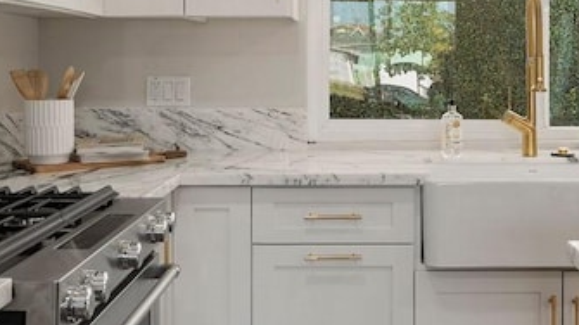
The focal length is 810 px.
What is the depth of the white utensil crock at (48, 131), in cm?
243.6
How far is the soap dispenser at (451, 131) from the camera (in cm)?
293.9
